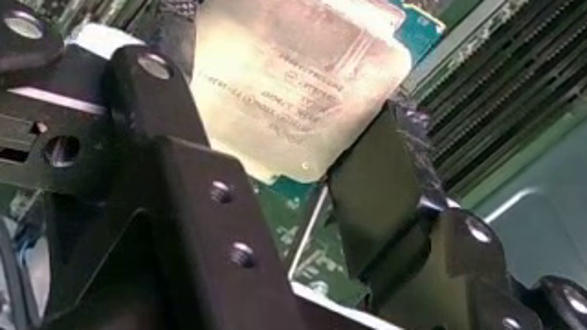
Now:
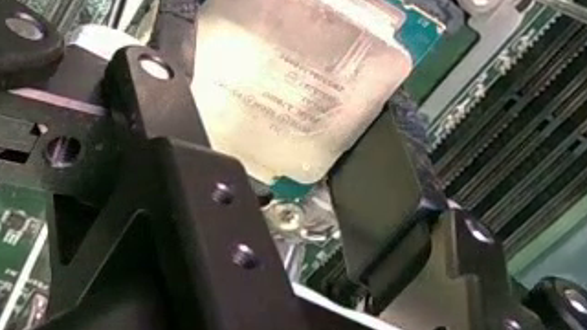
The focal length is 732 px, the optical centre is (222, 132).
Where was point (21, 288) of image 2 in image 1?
hidden
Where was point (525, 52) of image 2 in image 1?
[522, 6]
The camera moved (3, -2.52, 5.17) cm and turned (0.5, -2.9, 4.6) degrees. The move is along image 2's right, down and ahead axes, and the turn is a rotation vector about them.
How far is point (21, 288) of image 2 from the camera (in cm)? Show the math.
Match in image 1: hidden, so can't triangulate
Depth by eye ≈ 20.5 cm
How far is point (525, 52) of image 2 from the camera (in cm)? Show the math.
Match in image 1: (522, 6)
Lens distortion: small
With the camera's turn undone = (522, 6) rotated by (-0.5, 2.9, -4.6) degrees = (554, -16)
Parallax in y = -16 - 52 = -68 px
Pixels from centre = -16 - 132 = -148 px
Depth = (focal length × move down - pixels from centre × move ahead) / parallax = (732 × (-2.52) - (-148) × 5.17) / (-68) = (-1844.64 - (-765.16)) / (-68) = -1079.48 / (-68) = 15.9 cm
